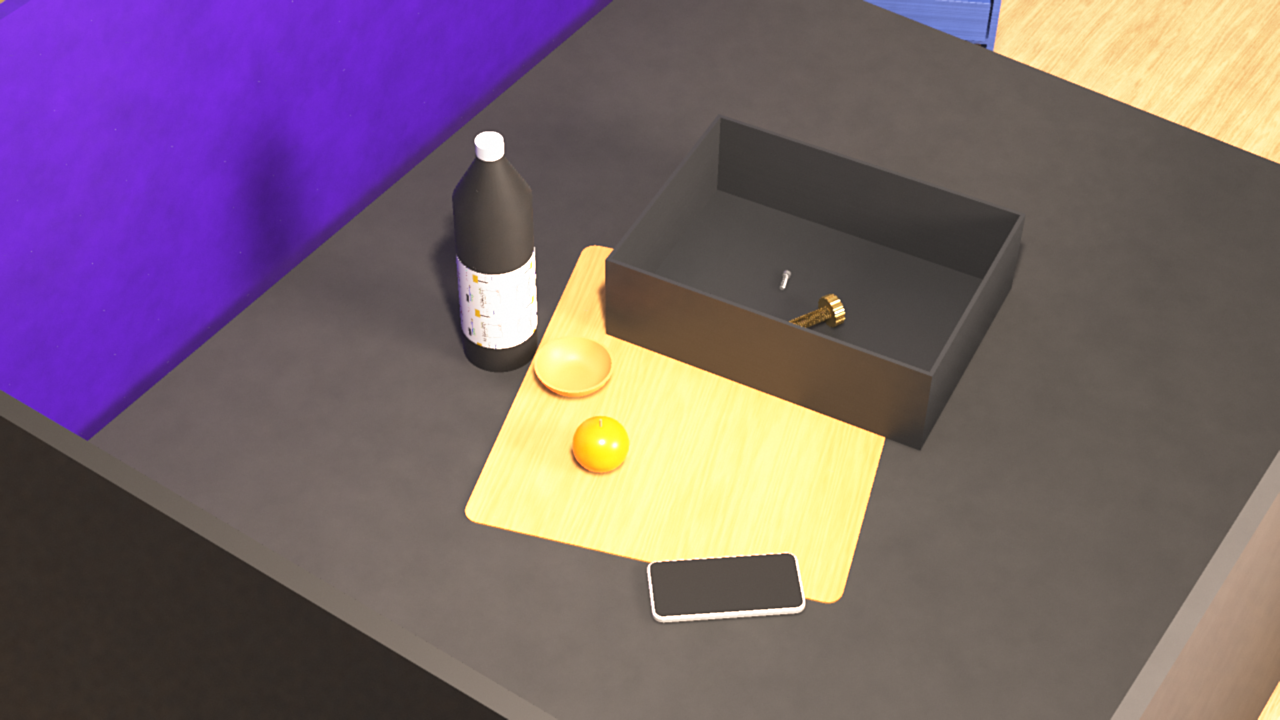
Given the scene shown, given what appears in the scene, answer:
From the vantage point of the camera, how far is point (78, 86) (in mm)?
2069

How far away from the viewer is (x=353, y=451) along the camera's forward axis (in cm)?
227.8

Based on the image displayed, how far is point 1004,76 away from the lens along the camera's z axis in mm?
2771

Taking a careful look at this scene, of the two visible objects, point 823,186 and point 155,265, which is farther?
point 823,186

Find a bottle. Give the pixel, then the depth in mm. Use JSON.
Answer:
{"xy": [495, 260], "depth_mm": 2241}

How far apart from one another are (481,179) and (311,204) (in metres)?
0.398

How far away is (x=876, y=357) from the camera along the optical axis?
7.282ft

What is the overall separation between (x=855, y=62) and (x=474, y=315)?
2.522ft

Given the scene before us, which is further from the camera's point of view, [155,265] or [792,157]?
[792,157]

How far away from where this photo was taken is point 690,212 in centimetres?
252.6

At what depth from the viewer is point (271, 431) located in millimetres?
2298

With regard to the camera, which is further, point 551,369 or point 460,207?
point 551,369

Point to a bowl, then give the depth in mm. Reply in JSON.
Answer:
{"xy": [574, 365], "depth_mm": 2367}

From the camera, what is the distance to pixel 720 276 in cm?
247.7

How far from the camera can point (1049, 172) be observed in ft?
8.627

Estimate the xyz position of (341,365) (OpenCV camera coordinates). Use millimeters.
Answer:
(-348, 6, 2372)

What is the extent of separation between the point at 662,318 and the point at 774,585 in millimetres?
370

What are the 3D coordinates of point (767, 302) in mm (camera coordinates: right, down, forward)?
(153, -69, 2446)

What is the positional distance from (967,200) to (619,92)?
55.7 centimetres
